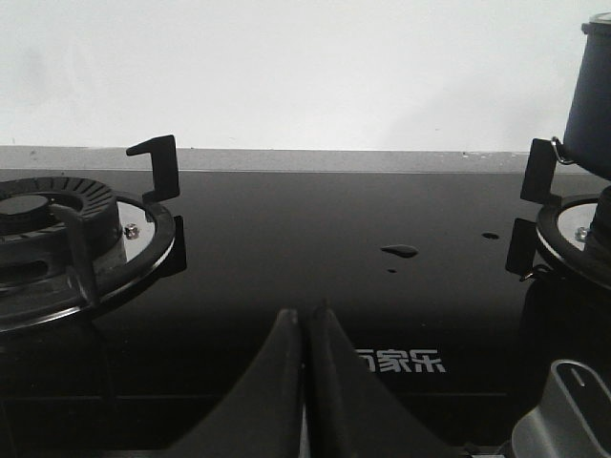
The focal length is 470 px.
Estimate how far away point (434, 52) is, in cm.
52.5
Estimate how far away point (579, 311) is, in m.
0.26
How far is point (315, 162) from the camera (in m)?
0.52
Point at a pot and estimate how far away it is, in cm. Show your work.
Position in the image: (593, 90)
Endpoints: (585, 23), (585, 169)
Size in pixels = 169 - 23 = 146 px
Physical size ≈ 9.0 cm
Depth = focal length · physical size / size in pixels = 470 · 9.0 / 146 = 29.0 cm
